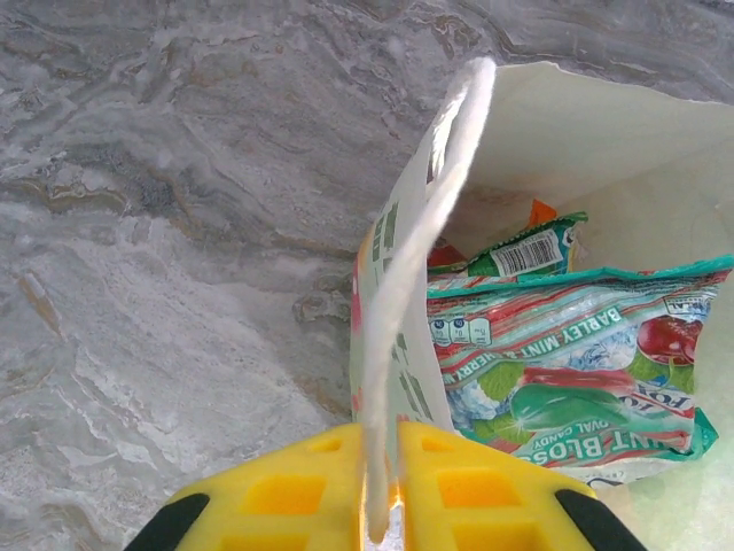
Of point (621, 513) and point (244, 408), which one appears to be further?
point (244, 408)

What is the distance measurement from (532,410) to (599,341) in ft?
0.16

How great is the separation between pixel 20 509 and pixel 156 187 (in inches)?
9.53

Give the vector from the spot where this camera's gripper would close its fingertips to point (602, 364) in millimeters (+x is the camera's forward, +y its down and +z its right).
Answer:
(82, 0, 89)

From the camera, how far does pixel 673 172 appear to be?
228 mm

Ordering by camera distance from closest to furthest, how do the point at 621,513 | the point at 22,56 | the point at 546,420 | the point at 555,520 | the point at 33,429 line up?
the point at 555,520 → the point at 546,420 → the point at 621,513 → the point at 33,429 → the point at 22,56

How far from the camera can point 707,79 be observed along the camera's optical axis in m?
0.54

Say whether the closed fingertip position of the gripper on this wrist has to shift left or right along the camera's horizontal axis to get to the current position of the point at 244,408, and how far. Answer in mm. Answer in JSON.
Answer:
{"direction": "left", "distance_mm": 100}

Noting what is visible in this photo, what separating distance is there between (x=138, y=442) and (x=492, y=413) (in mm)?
261

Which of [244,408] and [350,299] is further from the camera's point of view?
[350,299]

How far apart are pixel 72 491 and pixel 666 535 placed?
0.37 metres

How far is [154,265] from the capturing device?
1.132ft

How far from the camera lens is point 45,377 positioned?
0.32m

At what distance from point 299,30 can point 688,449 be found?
421mm

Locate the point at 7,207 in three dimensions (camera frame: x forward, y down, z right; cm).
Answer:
(32.4, -5.0, -26.6)

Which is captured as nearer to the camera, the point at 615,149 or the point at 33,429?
the point at 615,149

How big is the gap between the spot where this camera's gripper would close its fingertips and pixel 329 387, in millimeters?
282

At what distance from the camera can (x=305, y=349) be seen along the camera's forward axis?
366mm

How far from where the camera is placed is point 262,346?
358 mm

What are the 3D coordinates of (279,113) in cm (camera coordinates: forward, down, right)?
(39.0, -14.2, -8.1)

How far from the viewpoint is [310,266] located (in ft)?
1.24

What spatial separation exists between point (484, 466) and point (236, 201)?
33.8 centimetres

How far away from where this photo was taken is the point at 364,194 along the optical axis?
0.40m

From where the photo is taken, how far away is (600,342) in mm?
173

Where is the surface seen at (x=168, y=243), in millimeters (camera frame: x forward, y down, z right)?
(350, -25, -160)

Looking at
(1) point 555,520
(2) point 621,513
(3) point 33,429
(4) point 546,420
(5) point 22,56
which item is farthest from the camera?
(5) point 22,56

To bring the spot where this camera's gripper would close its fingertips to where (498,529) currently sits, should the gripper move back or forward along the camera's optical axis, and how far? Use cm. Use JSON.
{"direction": "back", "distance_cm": 3.6}
